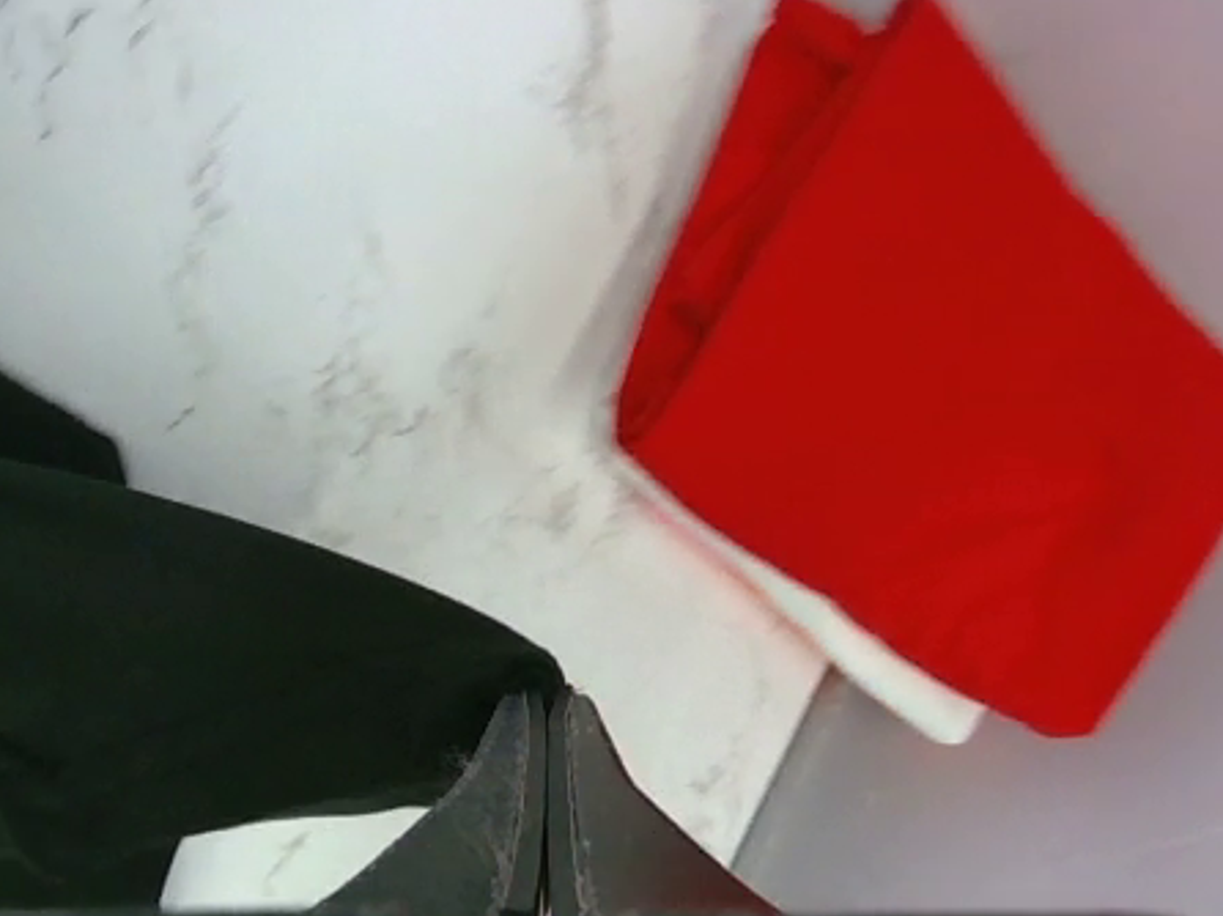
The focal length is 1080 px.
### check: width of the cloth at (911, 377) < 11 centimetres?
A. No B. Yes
A.

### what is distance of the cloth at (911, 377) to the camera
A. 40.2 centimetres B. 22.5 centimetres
A.

